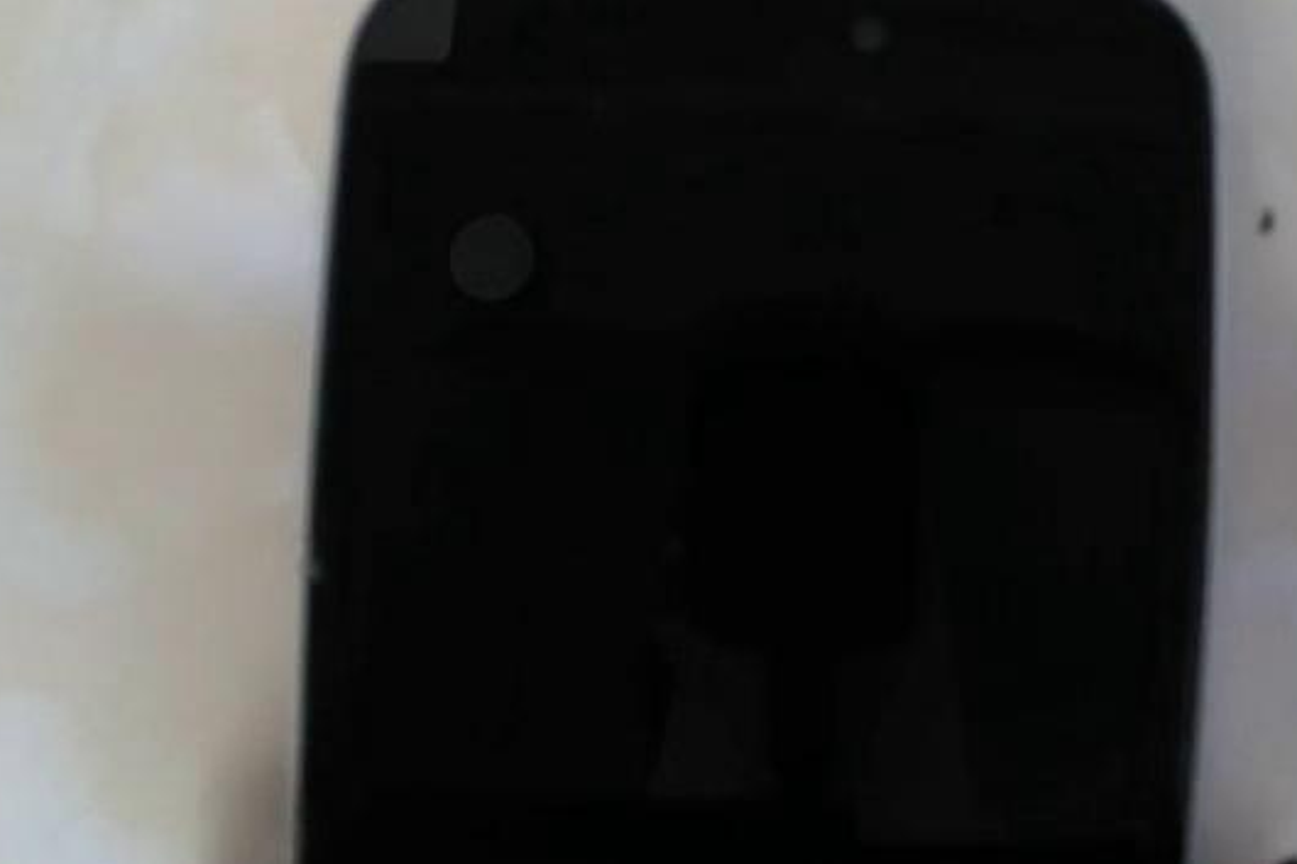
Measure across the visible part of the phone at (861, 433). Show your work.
True span ≈ 6.7 cm
Opposite edges: (319, 418), (1207, 443)
Span in pixels = √((1207 - 319)² + (443 - 418)²) = 888 px
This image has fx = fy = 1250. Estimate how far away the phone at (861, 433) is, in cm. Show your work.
Distance = focal length × true span / span in pixels = 1250 × 6.7 / 888 = 9.4 cm
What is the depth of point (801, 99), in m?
0.092
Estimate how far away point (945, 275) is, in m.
0.090
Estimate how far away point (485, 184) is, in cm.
9.2
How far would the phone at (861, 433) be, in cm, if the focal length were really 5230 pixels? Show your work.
Distance = focal length × true span / span in pixels = 5230 × 6.7 / 888 = 39.5 cm
